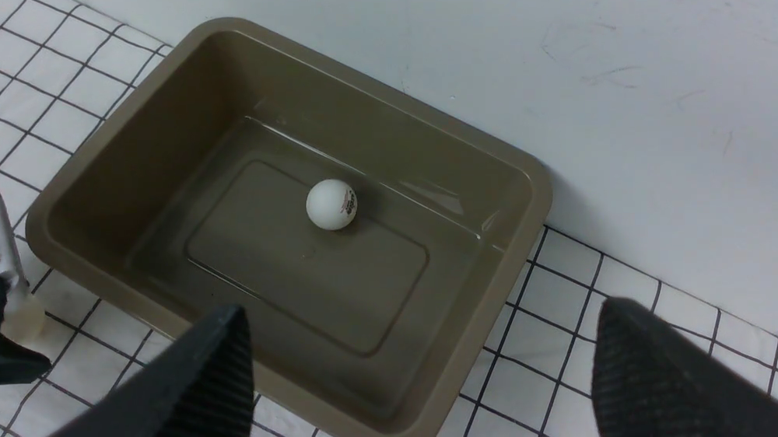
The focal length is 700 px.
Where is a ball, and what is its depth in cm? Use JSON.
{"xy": [332, 201], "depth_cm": 55.8}
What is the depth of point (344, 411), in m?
0.430
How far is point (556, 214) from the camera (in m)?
0.580
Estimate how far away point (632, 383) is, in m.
0.101
